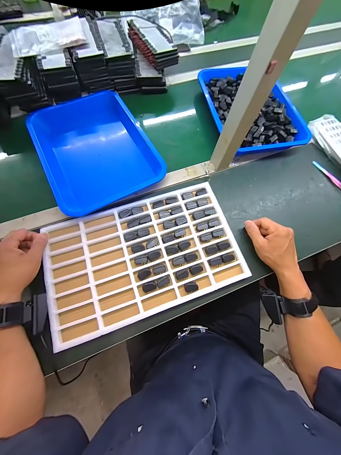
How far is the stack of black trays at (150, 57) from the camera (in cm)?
53.1
